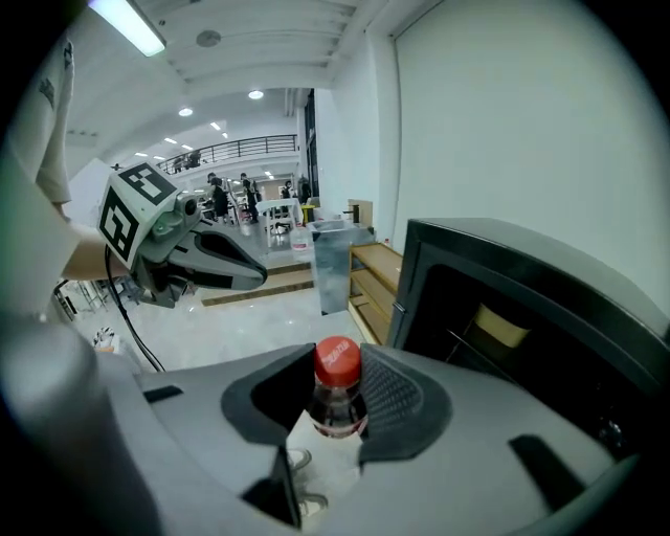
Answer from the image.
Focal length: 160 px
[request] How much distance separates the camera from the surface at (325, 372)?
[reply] 0.3 feet
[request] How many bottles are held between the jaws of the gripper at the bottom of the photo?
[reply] There is one bottle held between the jaws.
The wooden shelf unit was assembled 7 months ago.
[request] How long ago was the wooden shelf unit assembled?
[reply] 7 months ago
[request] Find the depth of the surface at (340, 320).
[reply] 4.9 feet
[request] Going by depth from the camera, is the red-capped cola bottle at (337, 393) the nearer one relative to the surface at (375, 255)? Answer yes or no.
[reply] Yes
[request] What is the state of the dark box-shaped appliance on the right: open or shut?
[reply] Open
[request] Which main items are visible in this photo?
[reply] The photo shows two grippers, a bottle, a dark box-shaped appliance, a wooden shelf unit, a grey bin, a railing and ceiling lights.
